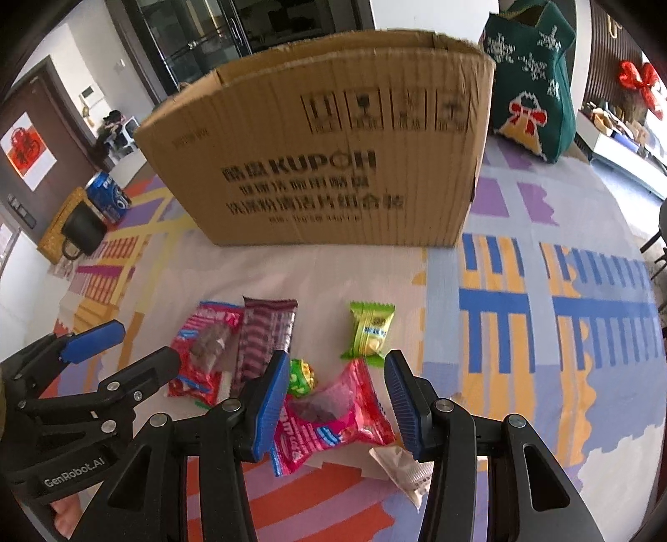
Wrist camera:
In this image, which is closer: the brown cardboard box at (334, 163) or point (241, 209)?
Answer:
the brown cardboard box at (334, 163)
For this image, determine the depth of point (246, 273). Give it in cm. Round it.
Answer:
22cm
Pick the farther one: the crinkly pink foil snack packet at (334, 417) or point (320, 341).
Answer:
point (320, 341)
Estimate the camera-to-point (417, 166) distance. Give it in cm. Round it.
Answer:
13cm
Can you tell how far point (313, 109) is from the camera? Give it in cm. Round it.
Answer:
11cm
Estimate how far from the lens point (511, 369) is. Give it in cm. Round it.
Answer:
14cm
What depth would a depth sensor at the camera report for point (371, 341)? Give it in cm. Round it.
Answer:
16cm
